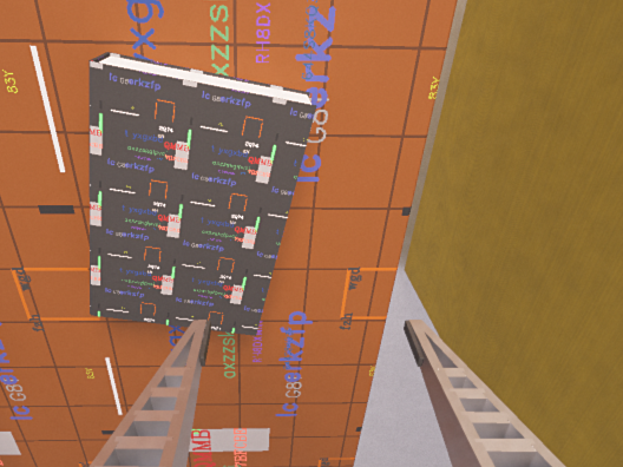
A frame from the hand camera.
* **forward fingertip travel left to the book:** 130mm
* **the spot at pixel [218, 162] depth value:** 253mm
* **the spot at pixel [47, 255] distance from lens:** 324mm
